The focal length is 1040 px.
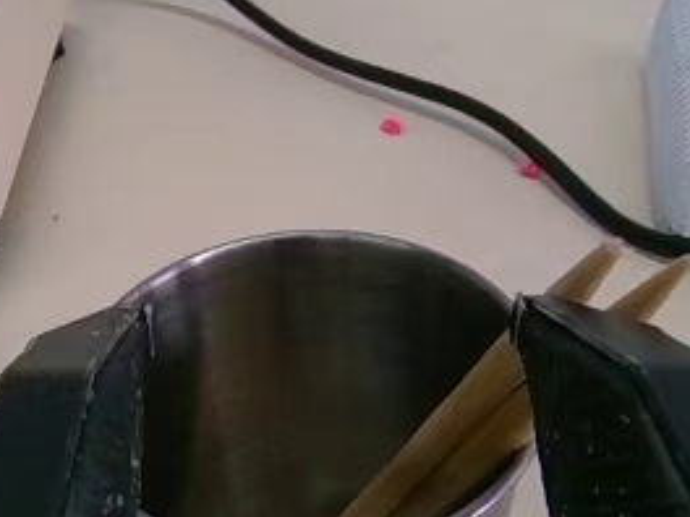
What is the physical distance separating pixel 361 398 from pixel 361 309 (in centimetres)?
1.7

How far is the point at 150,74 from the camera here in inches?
14.95

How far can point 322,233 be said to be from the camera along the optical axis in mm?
156

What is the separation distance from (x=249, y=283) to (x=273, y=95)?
0.223m

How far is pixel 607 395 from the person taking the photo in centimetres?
8.1

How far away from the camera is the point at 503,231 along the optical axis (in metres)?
0.310

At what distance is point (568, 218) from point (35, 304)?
0.515ft

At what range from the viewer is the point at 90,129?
13.88 inches

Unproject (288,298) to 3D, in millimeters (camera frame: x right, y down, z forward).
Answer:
(-9, 6, 159)

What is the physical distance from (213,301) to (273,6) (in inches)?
11.28

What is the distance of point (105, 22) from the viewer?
16.14 inches

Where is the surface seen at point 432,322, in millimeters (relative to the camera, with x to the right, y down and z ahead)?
(13, 10, 155)

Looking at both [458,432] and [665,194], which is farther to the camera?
[665,194]

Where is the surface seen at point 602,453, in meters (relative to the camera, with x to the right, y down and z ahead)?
(0.020, 0.015, 0.082)

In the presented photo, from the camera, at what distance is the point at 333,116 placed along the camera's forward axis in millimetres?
360

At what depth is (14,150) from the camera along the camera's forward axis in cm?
29.4

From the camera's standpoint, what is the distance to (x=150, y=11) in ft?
1.371

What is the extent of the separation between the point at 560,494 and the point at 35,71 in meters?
0.262

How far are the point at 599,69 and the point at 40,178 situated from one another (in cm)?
20.1
